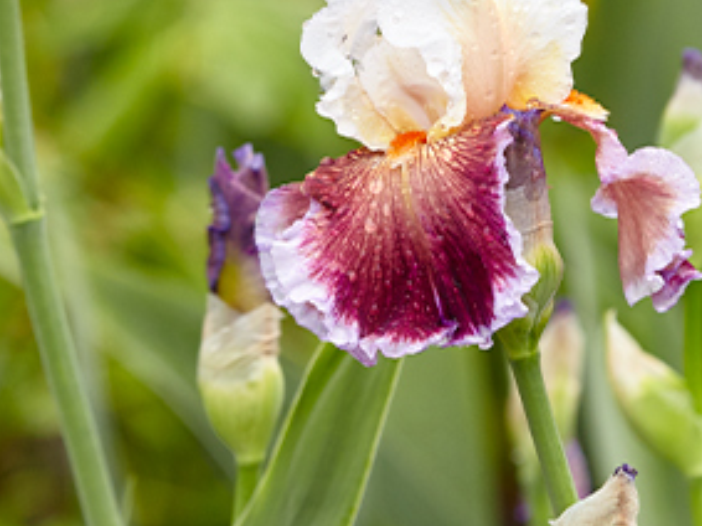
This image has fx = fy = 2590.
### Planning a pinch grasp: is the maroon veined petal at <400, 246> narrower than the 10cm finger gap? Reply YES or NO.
YES.

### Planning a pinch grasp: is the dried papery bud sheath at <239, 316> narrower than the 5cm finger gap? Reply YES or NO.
YES.

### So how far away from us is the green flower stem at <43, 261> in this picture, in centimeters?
75.1cm.

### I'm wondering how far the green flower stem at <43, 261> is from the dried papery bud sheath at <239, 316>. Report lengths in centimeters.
6.7cm.

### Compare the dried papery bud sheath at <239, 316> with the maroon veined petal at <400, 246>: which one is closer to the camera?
The maroon veined petal.

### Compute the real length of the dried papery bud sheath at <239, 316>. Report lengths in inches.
3.7in.

